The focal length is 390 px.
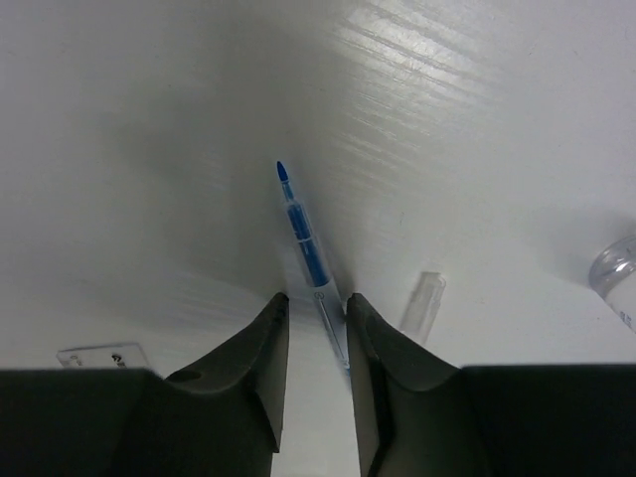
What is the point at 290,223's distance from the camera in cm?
13.1

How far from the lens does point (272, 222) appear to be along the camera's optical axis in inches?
5.14

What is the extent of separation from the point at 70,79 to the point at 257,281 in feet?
0.27

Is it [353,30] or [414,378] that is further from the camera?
[353,30]

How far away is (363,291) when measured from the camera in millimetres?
152

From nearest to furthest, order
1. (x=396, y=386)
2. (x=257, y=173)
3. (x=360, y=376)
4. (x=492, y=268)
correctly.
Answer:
(x=396, y=386) → (x=360, y=376) → (x=257, y=173) → (x=492, y=268)

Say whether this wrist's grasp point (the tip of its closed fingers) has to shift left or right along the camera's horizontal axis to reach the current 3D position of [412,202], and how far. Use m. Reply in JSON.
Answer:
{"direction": "right", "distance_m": 0.032}

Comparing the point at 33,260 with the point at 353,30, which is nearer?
the point at 353,30

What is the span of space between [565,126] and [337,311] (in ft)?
0.33

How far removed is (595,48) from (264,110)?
94mm

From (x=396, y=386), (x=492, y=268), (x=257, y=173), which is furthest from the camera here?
(x=492, y=268)

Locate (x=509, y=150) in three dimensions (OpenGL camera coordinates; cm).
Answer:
(5.9, 2.9, -12.3)

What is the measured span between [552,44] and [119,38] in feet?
0.37

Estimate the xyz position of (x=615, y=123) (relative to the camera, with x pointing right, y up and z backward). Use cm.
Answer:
(9.2, 3.7, -12.1)

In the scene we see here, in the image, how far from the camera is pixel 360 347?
96 millimetres

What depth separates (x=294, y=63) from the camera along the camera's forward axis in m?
0.10

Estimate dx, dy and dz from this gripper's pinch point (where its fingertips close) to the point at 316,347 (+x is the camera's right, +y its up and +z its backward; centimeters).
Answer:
(-0.1, -2.2, -2.0)

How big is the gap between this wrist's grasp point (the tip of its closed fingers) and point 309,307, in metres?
0.007

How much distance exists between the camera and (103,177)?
0.381ft

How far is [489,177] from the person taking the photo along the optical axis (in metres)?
0.13

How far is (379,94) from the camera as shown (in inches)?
4.32

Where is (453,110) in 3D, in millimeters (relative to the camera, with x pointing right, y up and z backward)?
(38, 38, -114)

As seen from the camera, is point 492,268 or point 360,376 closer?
point 360,376

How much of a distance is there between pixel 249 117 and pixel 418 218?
2.56 inches

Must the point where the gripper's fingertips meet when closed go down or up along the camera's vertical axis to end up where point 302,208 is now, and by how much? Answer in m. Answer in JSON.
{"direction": "up", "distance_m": 0.034}

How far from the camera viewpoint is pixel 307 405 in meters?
0.19
